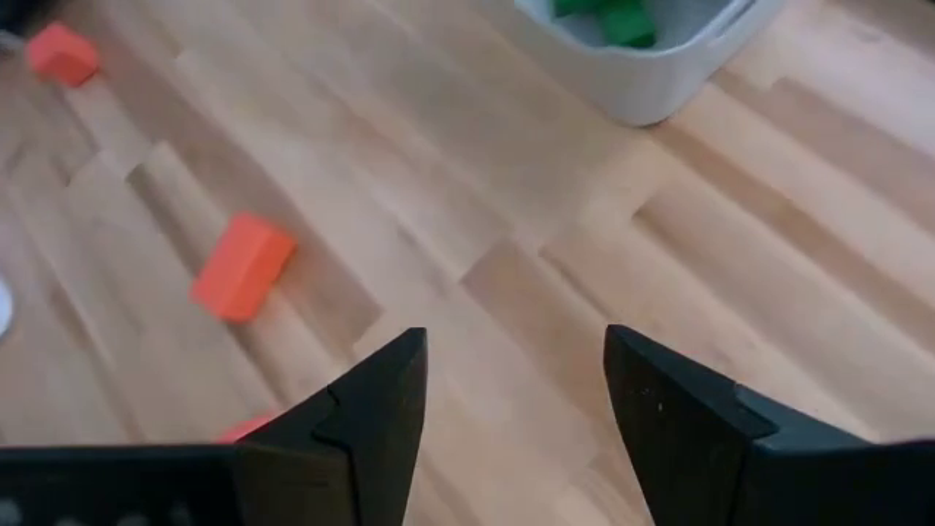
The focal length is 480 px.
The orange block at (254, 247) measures 3.8 centimeters across.
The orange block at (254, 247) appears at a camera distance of 28.2 centimeters.
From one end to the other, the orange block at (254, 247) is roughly 6.3 centimeters.
